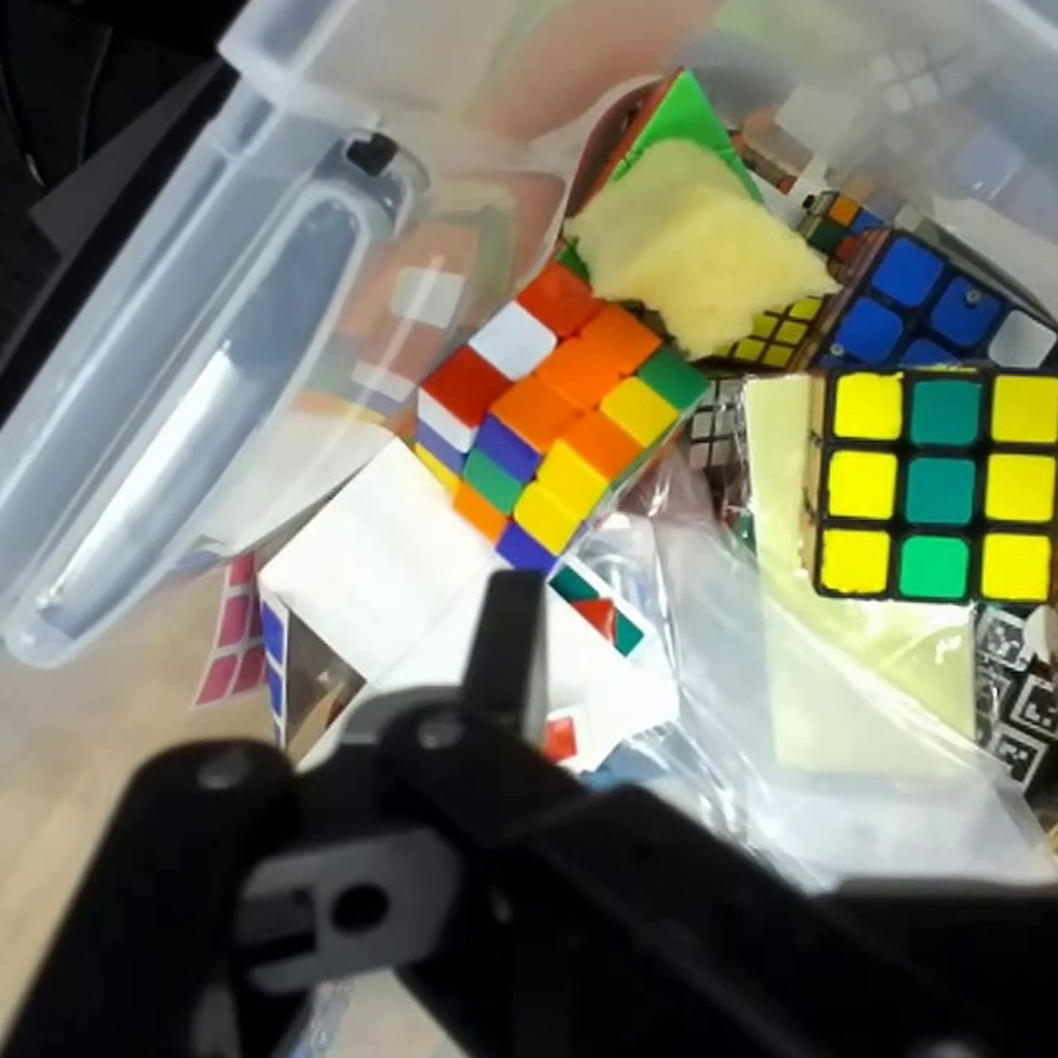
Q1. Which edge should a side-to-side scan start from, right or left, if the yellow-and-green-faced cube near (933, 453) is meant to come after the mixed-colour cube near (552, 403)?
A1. left

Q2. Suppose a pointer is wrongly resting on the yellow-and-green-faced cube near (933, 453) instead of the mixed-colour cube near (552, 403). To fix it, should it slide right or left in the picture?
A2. left

